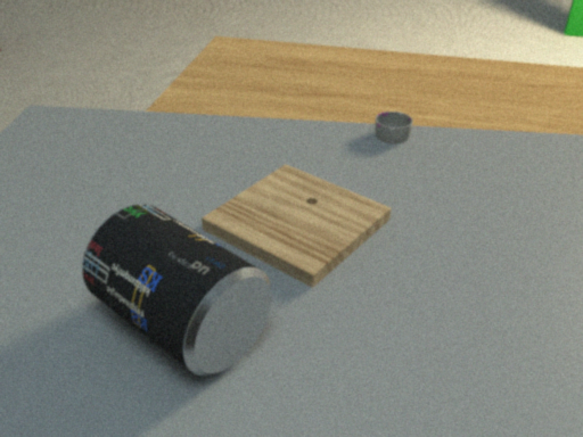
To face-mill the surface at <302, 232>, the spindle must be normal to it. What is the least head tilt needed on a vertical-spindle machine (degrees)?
approximately 0°
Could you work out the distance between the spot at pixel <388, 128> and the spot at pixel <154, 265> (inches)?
approximately 13.2 inches
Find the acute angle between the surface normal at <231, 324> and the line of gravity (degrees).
approximately 90°
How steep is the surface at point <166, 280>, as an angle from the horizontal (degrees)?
approximately 34°
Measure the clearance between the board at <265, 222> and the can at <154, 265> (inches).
approximately 2.0 inches
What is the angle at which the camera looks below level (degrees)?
approximately 36°
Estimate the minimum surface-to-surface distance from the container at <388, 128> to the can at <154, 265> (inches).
approximately 10.7 inches
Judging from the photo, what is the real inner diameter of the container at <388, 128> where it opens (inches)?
approximately 1.4 inches
